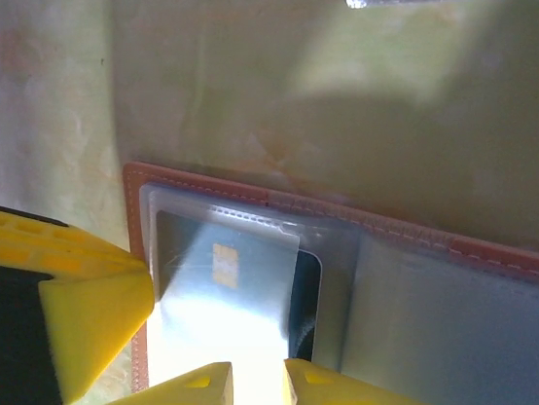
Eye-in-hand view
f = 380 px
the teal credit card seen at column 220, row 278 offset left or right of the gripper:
Left by 1.1 cm.
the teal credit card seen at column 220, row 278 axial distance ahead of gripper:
2.8 cm.
